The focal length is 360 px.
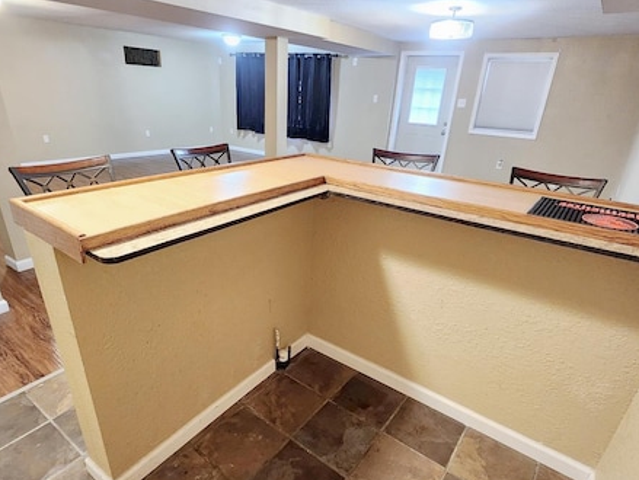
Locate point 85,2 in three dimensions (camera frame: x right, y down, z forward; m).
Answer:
(-1.80, -1.80, 2.84)

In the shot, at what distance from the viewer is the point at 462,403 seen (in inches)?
65.9

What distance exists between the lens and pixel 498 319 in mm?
1466

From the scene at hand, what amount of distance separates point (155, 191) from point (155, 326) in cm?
47

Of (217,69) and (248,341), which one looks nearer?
(248,341)

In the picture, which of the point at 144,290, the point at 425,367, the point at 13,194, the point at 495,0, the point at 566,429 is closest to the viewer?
the point at 144,290

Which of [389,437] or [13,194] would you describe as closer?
[389,437]

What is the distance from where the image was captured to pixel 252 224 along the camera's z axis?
1520 millimetres

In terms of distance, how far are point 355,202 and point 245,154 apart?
7.26 meters

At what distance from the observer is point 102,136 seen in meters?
6.69

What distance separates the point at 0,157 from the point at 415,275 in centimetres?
290

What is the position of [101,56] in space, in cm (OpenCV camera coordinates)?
(-383, -317, 642)

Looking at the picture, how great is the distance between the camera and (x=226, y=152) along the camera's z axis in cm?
267

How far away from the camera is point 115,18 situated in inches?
198

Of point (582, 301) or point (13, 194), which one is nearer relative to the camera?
point (582, 301)

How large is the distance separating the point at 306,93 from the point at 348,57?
105 centimetres

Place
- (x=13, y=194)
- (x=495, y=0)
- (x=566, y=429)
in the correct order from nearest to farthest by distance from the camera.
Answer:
(x=566, y=429)
(x=13, y=194)
(x=495, y=0)

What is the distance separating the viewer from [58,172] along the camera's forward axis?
5.73ft

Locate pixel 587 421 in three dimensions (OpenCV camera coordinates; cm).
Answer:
(101, 69, 139)

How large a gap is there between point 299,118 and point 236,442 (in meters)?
6.86

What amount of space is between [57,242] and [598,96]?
5.89 metres

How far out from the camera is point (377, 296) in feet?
5.77

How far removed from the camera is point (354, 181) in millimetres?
1429
